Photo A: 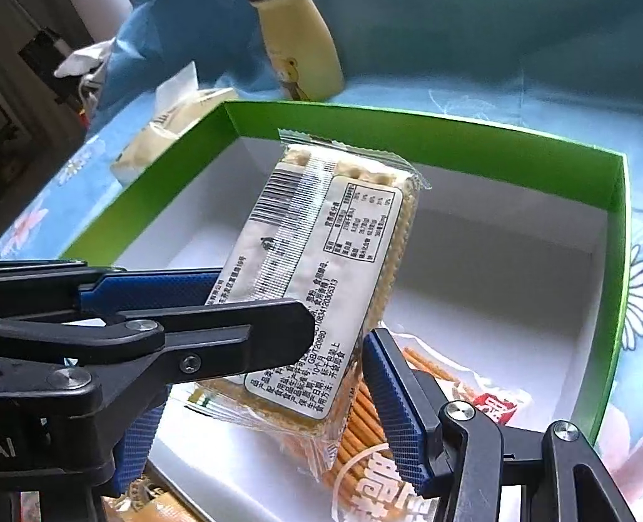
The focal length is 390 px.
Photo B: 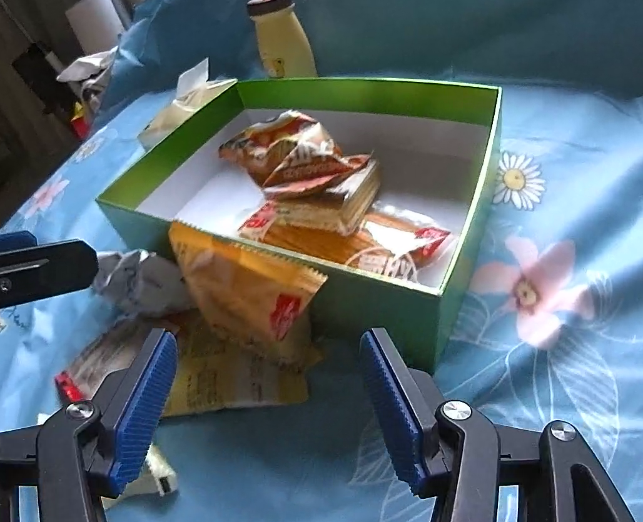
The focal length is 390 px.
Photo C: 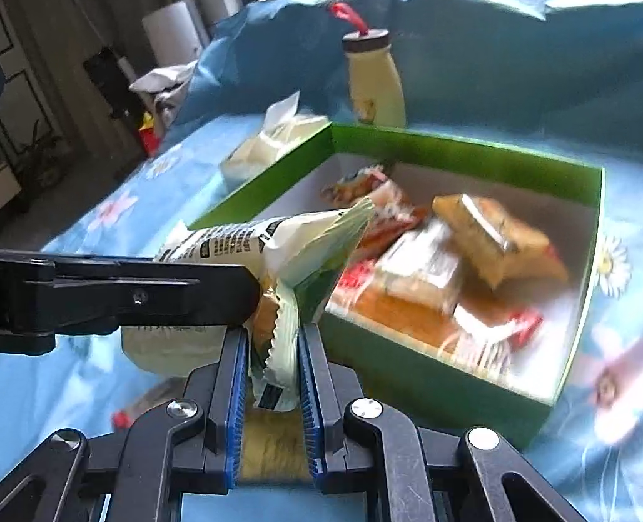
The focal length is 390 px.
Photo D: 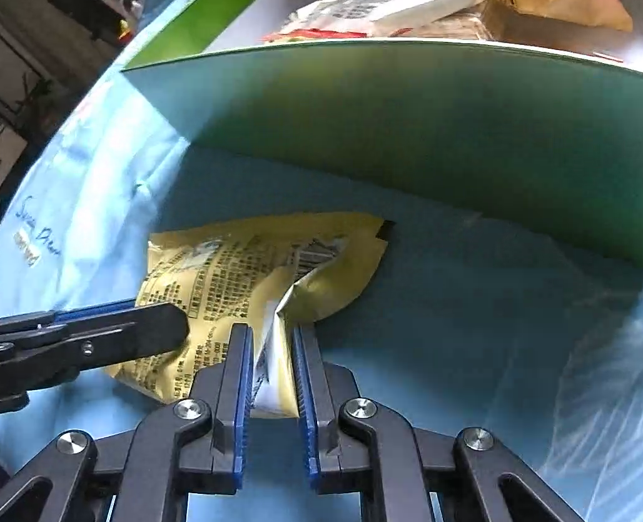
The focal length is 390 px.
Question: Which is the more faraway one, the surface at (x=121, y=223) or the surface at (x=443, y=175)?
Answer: surface at (x=121, y=223)

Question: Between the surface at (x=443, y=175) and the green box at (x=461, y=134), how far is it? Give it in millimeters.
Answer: 24

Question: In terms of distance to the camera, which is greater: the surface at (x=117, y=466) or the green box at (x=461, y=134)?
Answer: green box at (x=461, y=134)

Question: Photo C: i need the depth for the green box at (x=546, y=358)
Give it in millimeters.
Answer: 211

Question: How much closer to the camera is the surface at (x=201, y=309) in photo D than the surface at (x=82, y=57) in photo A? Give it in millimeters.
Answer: 471

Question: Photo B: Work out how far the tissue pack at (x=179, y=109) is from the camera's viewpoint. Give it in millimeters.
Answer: 393

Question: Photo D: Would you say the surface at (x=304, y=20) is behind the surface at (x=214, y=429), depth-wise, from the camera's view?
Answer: Yes

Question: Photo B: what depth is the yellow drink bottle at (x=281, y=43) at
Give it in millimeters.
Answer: 435

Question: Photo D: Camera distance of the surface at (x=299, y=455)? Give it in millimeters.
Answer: 115

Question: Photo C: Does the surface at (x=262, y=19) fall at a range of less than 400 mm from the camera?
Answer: No

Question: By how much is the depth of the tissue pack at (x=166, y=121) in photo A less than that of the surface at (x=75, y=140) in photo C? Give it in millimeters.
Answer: 1751

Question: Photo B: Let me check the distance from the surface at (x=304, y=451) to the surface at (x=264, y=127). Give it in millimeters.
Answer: 203

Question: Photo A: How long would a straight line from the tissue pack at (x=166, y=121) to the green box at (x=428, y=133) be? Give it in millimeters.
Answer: 231

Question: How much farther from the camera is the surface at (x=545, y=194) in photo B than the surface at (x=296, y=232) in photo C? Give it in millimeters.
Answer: 138

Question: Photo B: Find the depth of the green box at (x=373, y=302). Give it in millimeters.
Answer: 178

